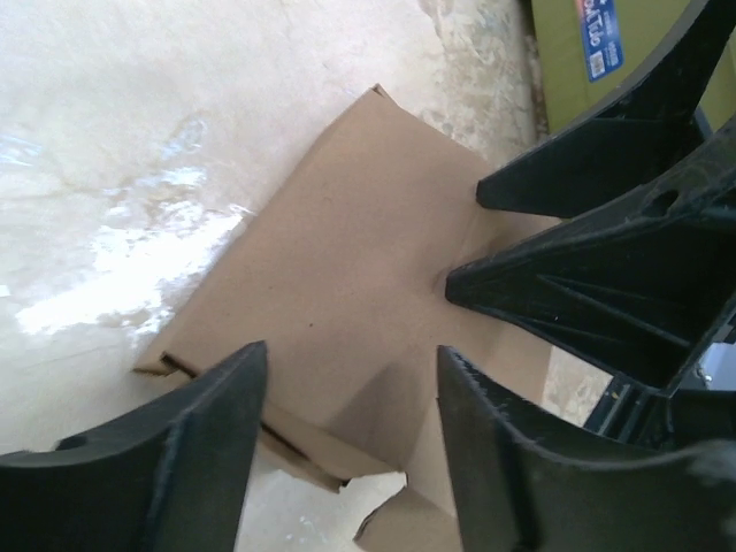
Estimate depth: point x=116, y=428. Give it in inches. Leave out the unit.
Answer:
3.2
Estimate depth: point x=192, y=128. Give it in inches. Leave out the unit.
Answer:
9.1
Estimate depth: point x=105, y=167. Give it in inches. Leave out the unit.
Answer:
8.0
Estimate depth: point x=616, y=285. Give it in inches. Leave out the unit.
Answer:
5.5
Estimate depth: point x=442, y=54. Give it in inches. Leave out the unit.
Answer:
14.2
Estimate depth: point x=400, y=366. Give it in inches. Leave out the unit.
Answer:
6.7
